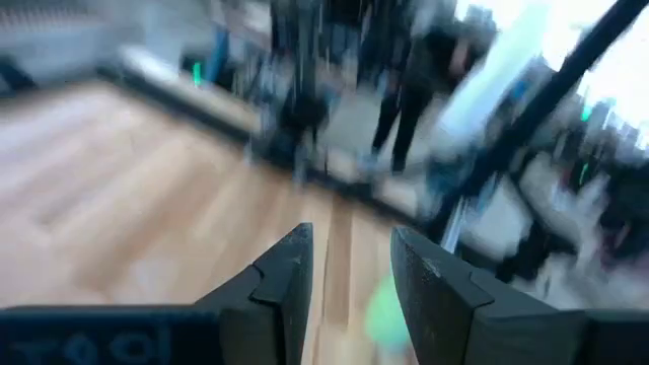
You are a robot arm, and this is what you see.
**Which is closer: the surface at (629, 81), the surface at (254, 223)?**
The surface at (254, 223).

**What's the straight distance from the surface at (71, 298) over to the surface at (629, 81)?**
Roughly 2560 mm.

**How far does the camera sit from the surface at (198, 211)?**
Roughly 441 mm.

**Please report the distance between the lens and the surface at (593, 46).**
Roughly 378 mm.

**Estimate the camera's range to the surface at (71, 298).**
Roughly 290 mm.

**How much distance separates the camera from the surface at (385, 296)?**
Roughly 396 mm.

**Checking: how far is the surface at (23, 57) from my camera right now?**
Roughly 482 mm.

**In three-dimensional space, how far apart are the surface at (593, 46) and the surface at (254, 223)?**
Roughly 479 mm.

